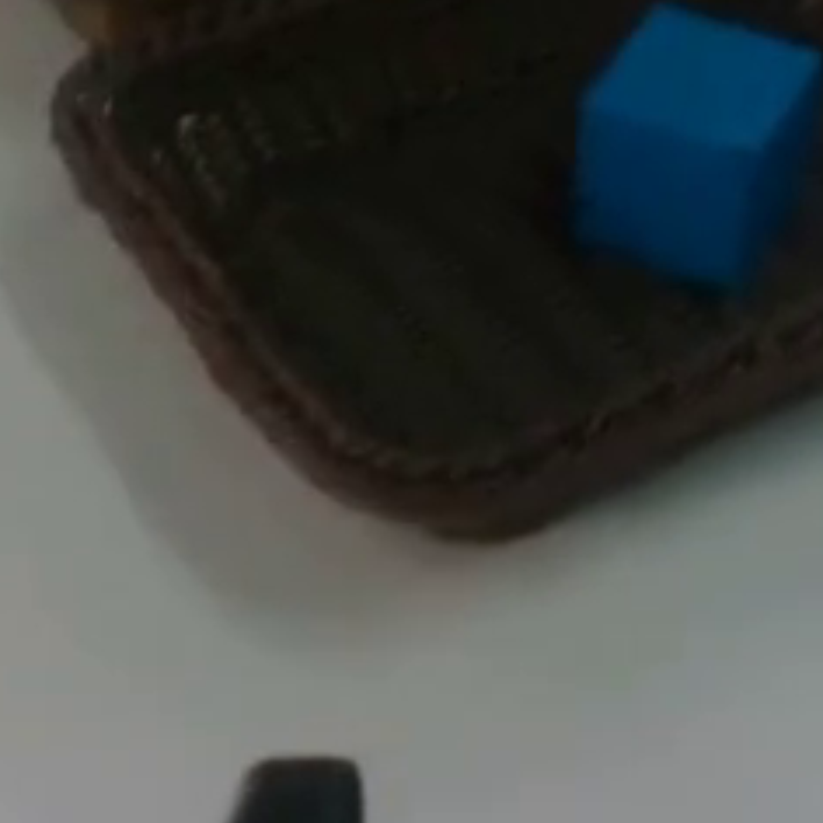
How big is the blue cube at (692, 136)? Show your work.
Actual size ≈ 6.9 cm
Edges: (652, 266), (728, 23)
Size in pixels = sqrt((728 - 652)^2 + (266 - 23)^2) = 255 px
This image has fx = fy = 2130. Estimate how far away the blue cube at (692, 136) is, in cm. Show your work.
Distance = focal length * actual size / size in pixels = 2130 * 6.9 / 255 = 57.6 cm
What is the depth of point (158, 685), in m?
0.509
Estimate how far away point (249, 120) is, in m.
0.603
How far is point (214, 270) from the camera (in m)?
0.518
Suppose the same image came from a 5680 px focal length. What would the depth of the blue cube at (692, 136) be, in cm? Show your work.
Distance = focal length * actual size / size in pixels = 5680 * 6.9 / 255 = 153.7 cm
